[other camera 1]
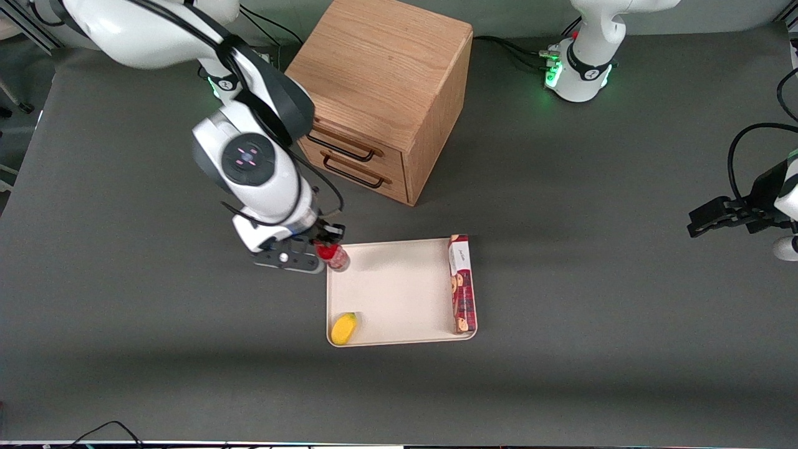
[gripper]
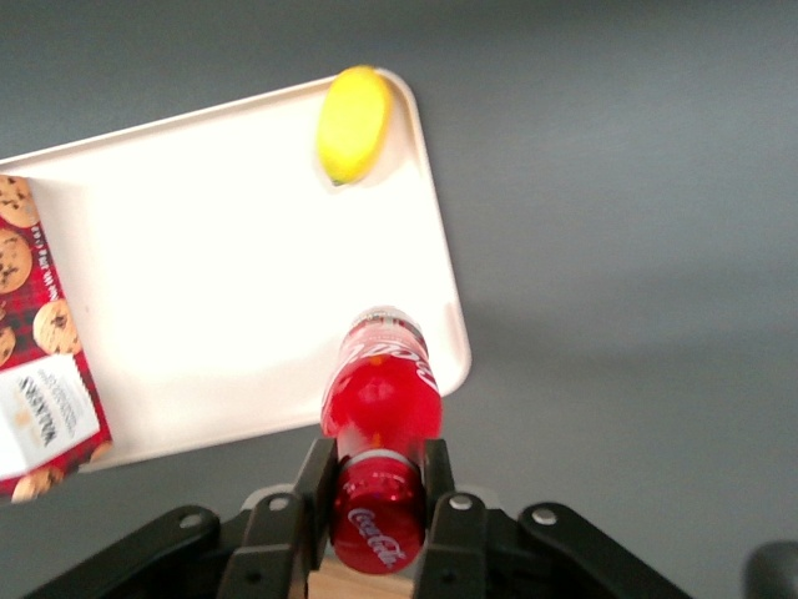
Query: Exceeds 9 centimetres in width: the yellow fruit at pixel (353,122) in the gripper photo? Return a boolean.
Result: false
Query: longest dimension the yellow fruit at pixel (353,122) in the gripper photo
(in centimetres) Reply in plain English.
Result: 8.1 centimetres, roughly.
